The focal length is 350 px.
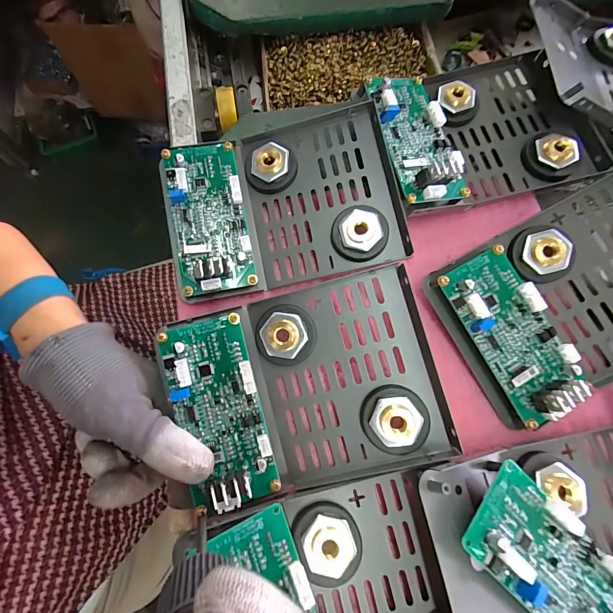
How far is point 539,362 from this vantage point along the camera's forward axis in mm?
238

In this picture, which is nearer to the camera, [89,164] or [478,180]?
[478,180]

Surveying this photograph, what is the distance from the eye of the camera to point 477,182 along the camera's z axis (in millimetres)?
278

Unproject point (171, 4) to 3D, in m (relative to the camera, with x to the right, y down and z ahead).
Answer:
(-0.131, -0.290, 0.313)

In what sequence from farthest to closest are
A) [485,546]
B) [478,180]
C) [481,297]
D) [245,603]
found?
1. [478,180]
2. [481,297]
3. [485,546]
4. [245,603]

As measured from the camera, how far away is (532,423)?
0.231m

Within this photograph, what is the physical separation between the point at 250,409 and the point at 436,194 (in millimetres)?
185

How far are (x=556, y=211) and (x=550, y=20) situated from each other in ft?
0.607

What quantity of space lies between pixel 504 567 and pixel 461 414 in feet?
0.264

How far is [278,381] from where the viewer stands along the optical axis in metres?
0.232

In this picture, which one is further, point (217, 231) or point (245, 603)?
point (217, 231)

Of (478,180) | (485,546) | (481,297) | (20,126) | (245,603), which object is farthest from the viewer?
(20,126)

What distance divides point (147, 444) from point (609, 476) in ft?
0.877

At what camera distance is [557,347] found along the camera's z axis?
24.0 cm

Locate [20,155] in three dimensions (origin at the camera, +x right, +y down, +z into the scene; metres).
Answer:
(-0.824, -0.434, 0.924)

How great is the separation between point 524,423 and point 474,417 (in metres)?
0.027

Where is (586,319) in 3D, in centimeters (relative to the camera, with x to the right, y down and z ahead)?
(18.5, 0.8, 25.5)

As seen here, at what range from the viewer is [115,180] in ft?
3.328

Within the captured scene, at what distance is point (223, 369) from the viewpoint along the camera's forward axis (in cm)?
21.2

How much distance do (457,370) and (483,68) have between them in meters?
0.245

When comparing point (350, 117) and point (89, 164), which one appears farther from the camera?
point (89, 164)

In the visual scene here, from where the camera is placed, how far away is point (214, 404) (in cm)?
20.9

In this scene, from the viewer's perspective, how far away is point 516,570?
7.41 inches
